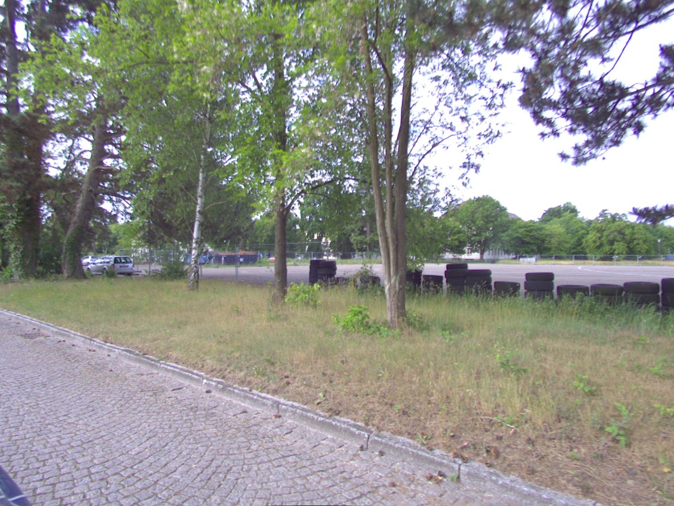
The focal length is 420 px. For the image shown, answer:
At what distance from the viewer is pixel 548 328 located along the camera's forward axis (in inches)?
268

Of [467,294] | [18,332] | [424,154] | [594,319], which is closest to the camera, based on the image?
[424,154]

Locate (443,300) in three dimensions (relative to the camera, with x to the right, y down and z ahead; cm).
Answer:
(245, 105, 985)

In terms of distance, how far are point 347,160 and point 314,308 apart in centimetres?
338

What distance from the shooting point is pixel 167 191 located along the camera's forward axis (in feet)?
47.4

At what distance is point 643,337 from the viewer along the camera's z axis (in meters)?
5.84

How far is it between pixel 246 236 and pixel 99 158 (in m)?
8.54

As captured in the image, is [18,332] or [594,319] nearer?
[594,319]

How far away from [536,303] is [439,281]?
296 centimetres

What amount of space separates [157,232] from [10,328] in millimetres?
20347

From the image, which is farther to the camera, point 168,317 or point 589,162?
point 168,317

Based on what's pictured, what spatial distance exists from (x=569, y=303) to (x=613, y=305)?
1.11 metres

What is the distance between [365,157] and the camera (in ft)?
23.0

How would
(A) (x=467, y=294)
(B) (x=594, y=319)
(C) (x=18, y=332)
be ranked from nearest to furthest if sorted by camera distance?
(B) (x=594, y=319), (C) (x=18, y=332), (A) (x=467, y=294)

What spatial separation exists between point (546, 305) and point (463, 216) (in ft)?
12.6

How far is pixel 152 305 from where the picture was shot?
33.3 ft

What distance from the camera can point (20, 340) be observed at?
763cm

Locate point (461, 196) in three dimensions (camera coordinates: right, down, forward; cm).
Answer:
(195, -86, 671)

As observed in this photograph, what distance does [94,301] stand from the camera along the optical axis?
11121 millimetres

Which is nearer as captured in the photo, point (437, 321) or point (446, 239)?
point (437, 321)

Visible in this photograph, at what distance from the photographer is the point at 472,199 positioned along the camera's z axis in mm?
6777

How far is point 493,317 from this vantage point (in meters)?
8.23

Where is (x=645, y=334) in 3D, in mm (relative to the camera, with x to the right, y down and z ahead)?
(4818, 1229, 6835)
